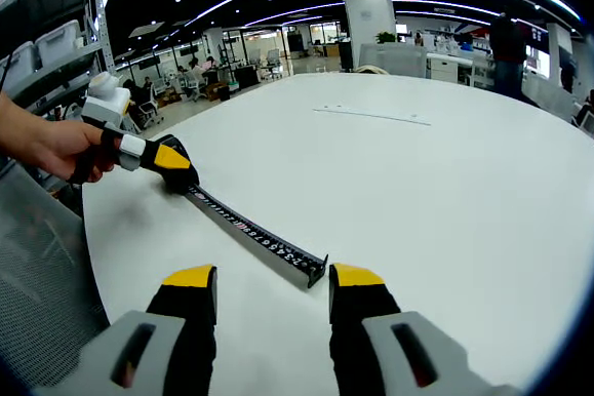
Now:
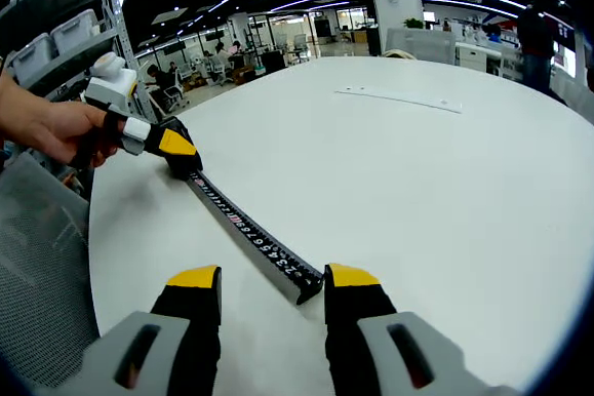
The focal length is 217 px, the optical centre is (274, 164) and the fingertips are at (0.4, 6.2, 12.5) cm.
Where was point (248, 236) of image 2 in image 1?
[256, 239]
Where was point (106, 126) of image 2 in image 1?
[103, 144]
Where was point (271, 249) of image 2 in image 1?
[278, 247]
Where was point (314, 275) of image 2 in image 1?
[317, 263]
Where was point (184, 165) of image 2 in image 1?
[180, 180]
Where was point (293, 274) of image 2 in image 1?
[300, 264]
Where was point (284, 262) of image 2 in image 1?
[291, 255]
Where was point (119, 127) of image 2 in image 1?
[115, 144]
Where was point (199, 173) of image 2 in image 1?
[197, 187]
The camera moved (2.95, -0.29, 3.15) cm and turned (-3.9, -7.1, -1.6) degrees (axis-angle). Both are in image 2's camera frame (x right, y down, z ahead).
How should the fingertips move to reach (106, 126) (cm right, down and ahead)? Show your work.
In image 1: (103, 144)
Lens distortion: too large to triangulate
Estimated depth ~ 21.6 cm
Right of the camera ~ -21.8 cm
Down from the camera ~ -5.0 cm
From the fingertips = (right, down, depth) - fingertips = (-21.8, -5.0, 21.6) - (0.4, 6.2, 12.5) = (-22.2, -11.2, 9.1) cm
If I closed now, would that point be between the fingertips? no
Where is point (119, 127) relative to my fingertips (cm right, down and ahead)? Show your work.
In image 1: (115, 144)
Lens distortion: too large to triangulate
Estimated depth ~ 22.2 cm
Right of the camera ~ -19.7 cm
Down from the camera ~ -4.7 cm
From the fingertips = (right, down, depth) - fingertips = (-19.7, -4.7, 22.2) - (0.4, 6.2, 12.5) = (-20.1, -10.9, 9.7) cm
If I closed now, would that point be between the fingertips? no
